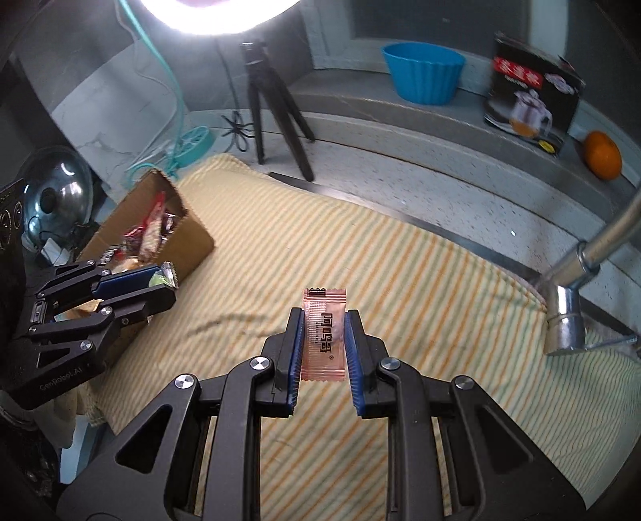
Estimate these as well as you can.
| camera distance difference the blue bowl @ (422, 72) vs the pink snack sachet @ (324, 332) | 9.2 cm. |
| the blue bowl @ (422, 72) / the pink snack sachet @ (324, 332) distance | 29.3 cm. |
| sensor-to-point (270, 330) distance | 21.2 cm. |
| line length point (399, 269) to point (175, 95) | 67.2 cm. |
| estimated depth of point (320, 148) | 37.9 cm. |
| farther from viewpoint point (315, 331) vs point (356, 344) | Point (315, 331). |
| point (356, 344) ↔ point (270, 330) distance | 13.8 cm. |
